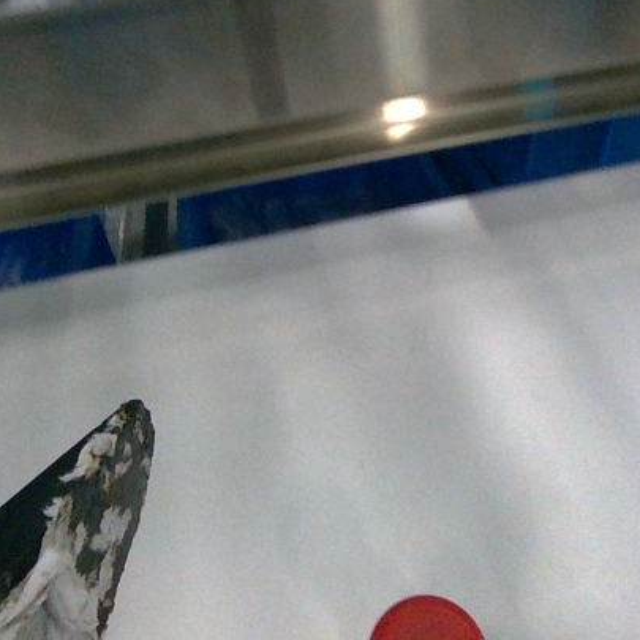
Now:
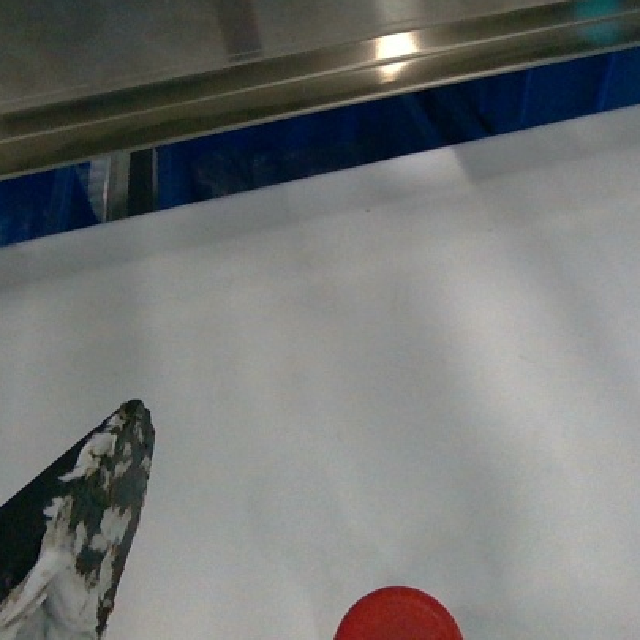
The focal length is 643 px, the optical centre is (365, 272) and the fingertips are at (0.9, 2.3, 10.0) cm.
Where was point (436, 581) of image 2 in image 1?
[456, 599]
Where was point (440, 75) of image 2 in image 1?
[450, 135]
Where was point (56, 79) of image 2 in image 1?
[85, 136]
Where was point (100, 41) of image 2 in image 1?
[130, 104]
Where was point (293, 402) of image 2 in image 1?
[316, 431]
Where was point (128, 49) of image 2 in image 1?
[158, 111]
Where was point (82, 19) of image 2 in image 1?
[115, 85]
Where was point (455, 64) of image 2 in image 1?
[464, 126]
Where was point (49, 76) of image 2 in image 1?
[79, 134]
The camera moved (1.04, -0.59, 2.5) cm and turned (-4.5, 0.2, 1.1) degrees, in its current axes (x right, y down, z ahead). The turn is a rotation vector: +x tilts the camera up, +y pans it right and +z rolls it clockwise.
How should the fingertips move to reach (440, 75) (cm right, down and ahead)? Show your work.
Same point in image 1: (450, 135)
Lens distortion: small
Without the rotation = (450, 135) rotated by (4.5, -0.2, -1.1) degrees = (446, 80)
Disparity in x = 446 - 440 = 6 px, too small to triangulate
Depth: about 30.9 cm
Right of the camera = (x - centre x) * depth / focal length = (440 - 365) * 30.9 / 643 = 3.6 cm
Down from the camera = (y - centre y) * depth / focal length = (75 - 272) * 30.9 / 643 = -9.5 cm
Offset = (right, down, depth) - fingertips = (3.6, -9.5, 30.9) - (0.9, 2.3, 10.0) = (2.7, -11.8, 20.9) cm
Would the fingertips close on that exact spot? no
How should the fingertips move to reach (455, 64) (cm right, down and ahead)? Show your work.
Same point in image 1: (464, 126)
Lens distortion: small
Without the rotation = (464, 126) rotated by (4.5, -0.2, -1.1) degrees = (460, 70)
Disparity in y = 70 - 64 = 6 px, too small to triangulate
Depth: about 30.8 cm
Right of the camera = (x - centre x) * depth / focal length = (455 - 365) * 30.8 / 643 = 4.3 cm
Down from the camera = (y - centre y) * depth / focal length = (64 - 272) * 30.8 / 643 = -10.0 cm
Offset = (right, down, depth) - fingertips = (4.3, -10.0, 30.8) - (0.9, 2.3, 10.0) = (3.4, -12.3, 20.8) cm
Would the fingertips close on that exact spot? no
